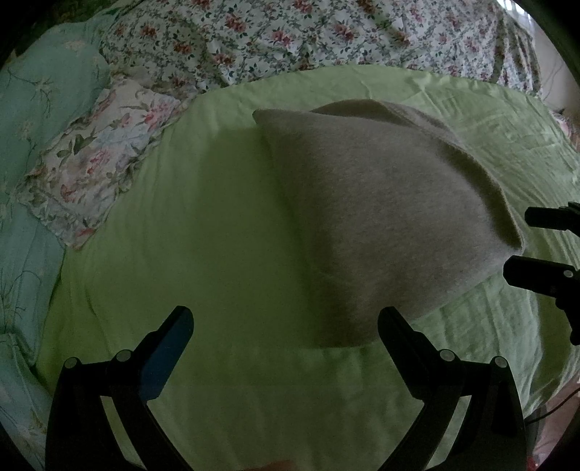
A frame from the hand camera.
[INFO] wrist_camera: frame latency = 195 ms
Input: What distance separates point (175, 153) from the camera? Measure in cm. A rough figure will do. Number only.
Output: 33
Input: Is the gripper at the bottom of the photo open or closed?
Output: The gripper is open, with a wide gap between its fingers.
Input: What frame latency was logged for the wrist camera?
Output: 195 ms
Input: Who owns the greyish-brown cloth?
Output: Can't tell from the photo.
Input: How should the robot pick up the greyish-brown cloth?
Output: Pinch an edge and lift gently.
